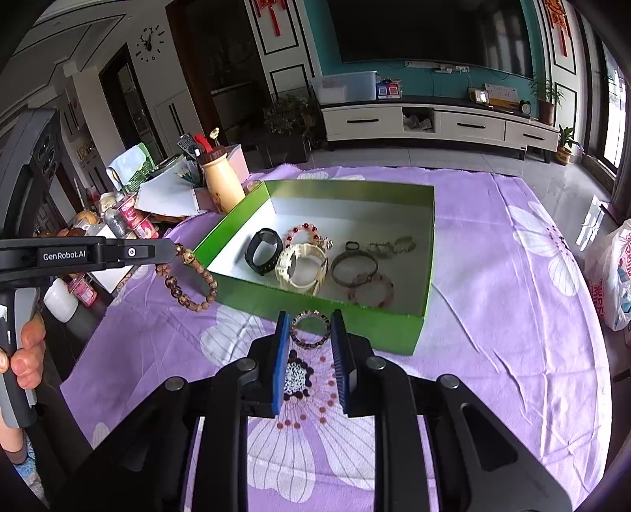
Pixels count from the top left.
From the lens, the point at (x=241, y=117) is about 2.93 m away.
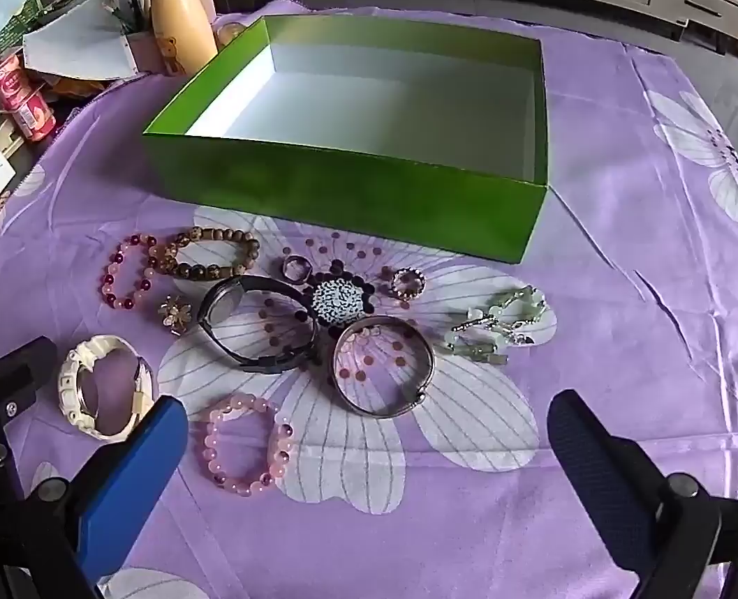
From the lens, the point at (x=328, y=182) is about 0.26 m away.
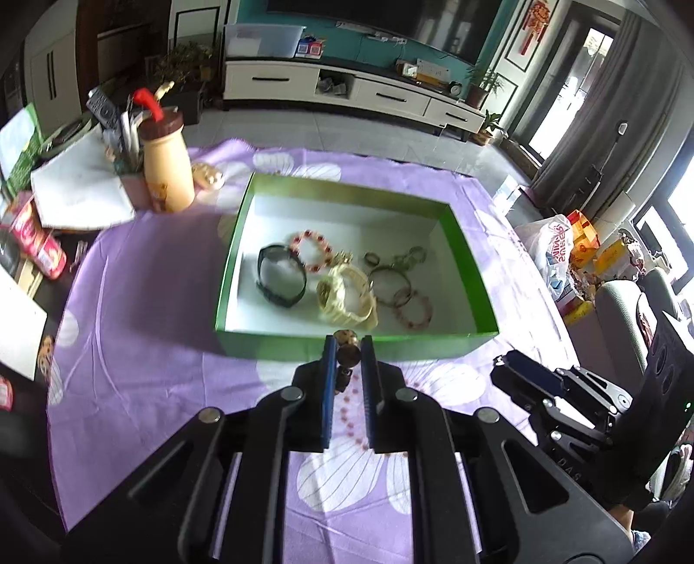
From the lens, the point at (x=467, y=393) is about 0.28 m away.
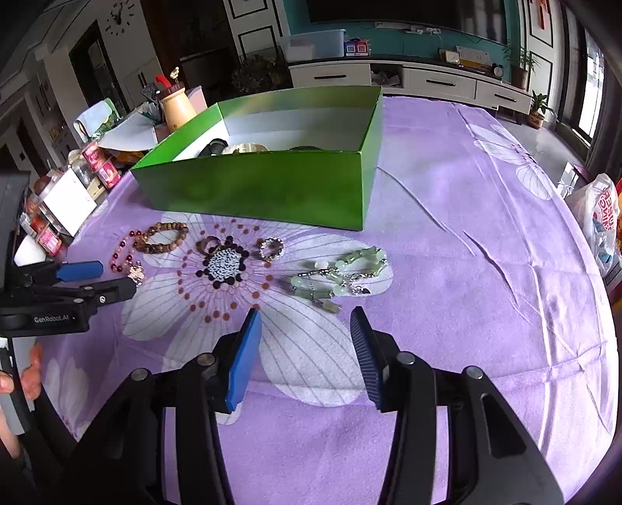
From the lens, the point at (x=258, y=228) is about 0.22 m away.
